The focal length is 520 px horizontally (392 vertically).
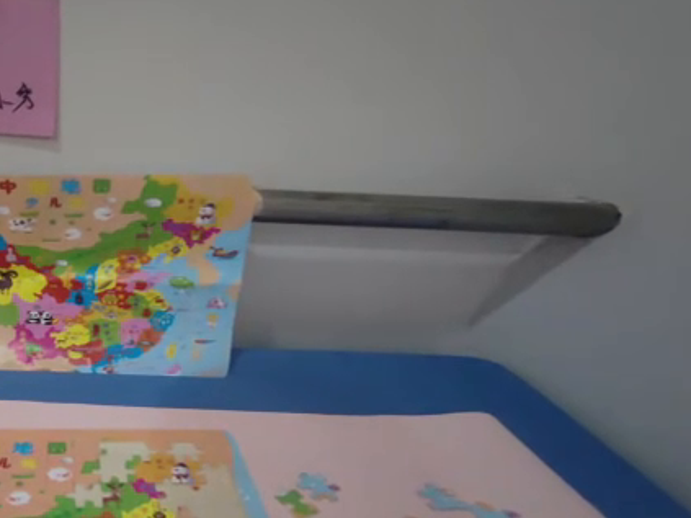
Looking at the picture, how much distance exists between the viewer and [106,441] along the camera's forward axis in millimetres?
385

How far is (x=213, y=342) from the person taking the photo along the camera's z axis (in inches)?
21.41

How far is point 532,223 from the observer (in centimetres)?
65.3

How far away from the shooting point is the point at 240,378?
0.557 metres

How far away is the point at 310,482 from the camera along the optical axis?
0.417 meters

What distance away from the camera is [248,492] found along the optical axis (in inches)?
15.14

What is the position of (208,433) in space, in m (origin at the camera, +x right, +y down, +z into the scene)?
(-0.099, 0.199, 0.437)

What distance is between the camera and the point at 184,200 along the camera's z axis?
1.614ft

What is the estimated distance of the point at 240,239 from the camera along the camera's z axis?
530 mm

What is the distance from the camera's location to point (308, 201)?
0.562m
